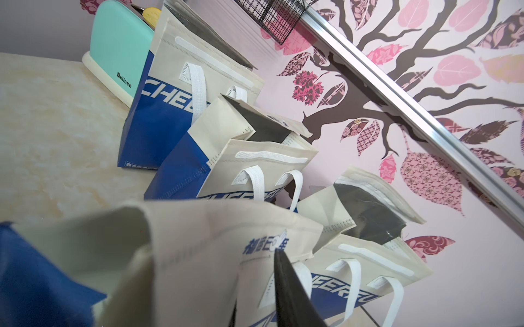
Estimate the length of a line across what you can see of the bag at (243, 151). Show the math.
Physical size ≈ 20.9 cm
Edge pixels: (175, 146), (313, 157)
Apparent size = sqrt((313 - 175)^2 + (157 - 146)^2) = 138 px
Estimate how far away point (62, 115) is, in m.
0.370
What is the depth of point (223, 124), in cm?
22.3
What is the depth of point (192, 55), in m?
0.272
